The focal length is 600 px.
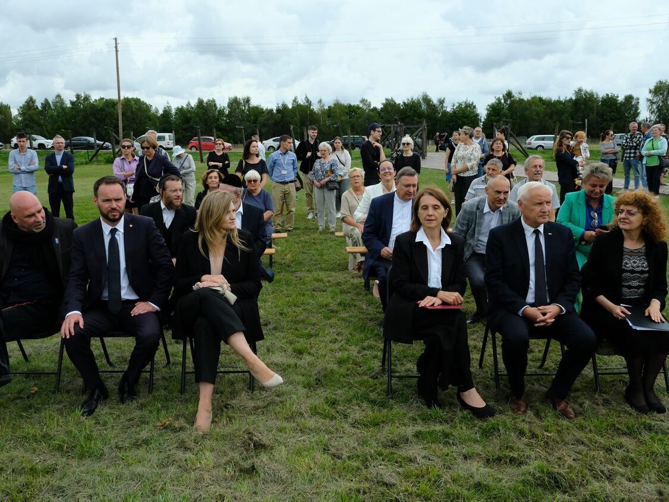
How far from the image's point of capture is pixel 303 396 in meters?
4.51

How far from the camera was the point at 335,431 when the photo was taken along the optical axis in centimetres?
399

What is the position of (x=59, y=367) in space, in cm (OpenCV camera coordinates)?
(-211, 89, 456)

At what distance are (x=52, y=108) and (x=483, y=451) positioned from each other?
247ft

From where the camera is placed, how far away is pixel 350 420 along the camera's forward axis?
4.12 m

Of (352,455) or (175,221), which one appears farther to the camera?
(175,221)

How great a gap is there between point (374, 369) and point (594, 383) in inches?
67.4

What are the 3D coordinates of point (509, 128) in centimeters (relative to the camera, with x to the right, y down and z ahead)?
(762, -535, 2636)

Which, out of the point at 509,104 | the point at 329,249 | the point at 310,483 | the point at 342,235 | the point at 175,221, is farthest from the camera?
the point at 509,104

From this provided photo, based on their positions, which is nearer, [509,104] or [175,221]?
[175,221]

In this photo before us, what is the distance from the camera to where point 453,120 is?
6107cm

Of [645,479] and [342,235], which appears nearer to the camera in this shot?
[645,479]

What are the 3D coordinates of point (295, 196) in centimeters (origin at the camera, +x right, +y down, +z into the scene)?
(-76, -105, 1160)

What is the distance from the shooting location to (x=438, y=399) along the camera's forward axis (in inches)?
172

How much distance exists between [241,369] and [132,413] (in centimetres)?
107

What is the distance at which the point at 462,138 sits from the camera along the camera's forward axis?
36.3 ft

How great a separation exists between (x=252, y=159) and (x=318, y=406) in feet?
21.1

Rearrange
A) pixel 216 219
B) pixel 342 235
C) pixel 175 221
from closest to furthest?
pixel 216 219 < pixel 175 221 < pixel 342 235

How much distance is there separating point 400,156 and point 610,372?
6.68 meters

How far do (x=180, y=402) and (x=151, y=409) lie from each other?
0.76 ft

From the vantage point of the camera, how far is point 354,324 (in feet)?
20.5

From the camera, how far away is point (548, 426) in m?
3.99

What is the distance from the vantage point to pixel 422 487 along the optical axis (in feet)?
10.7
